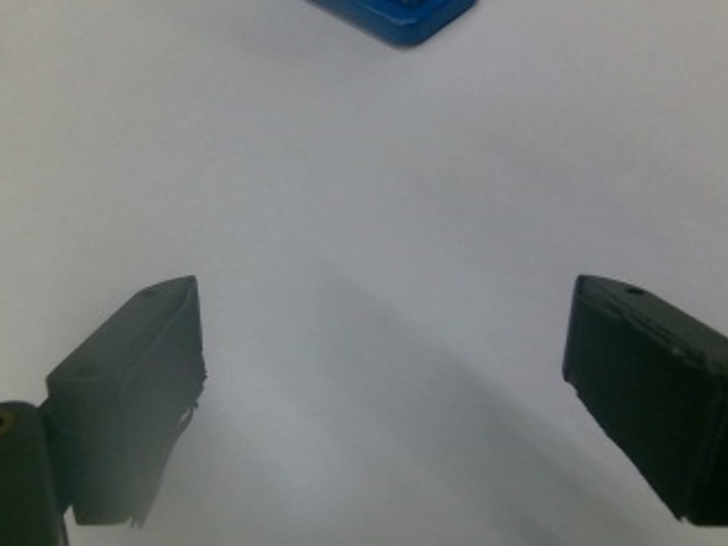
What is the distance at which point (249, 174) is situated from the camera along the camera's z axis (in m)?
0.18

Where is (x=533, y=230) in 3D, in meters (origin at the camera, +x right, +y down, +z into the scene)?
(0.053, -0.013, 0.158)

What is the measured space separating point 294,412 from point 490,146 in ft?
0.36

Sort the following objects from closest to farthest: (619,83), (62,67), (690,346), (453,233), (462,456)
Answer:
1. (690,346)
2. (462,456)
3. (453,233)
4. (619,83)
5. (62,67)

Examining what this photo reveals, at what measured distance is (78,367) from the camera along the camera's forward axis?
0.211 ft

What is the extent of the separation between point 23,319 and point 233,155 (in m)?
0.09

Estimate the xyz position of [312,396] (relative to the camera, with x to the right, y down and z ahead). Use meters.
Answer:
(-0.015, 0.035, 0.140)

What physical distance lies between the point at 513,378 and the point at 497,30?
0.14 meters

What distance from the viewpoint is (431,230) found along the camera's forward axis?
16.2cm

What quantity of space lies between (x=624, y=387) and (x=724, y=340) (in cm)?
1.6

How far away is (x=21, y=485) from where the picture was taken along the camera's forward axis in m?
0.05

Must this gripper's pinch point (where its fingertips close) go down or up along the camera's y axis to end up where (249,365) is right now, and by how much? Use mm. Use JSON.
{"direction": "down", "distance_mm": 19}

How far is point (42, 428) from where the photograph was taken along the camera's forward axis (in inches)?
2.30

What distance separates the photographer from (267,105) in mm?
196

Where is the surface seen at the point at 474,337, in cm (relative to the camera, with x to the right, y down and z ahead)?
(3.1, 1.9, 14.4)

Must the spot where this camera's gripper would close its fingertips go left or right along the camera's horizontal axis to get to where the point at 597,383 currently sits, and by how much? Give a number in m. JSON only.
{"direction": "right", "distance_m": 0.039}

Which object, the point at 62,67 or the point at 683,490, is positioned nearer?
the point at 683,490

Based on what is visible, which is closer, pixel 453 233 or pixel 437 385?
pixel 437 385

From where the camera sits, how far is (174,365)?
81 mm

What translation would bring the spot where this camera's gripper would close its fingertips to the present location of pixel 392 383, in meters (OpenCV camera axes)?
(0.005, 0.023, 0.027)

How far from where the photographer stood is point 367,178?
17.4cm

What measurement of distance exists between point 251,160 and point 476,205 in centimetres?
8.4

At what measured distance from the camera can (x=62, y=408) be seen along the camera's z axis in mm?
62

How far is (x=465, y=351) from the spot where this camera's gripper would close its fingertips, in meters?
0.04

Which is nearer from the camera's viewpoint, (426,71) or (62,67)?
(426,71)

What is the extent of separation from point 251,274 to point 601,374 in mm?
108

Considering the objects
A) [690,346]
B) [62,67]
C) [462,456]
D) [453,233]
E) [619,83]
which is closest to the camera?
[690,346]
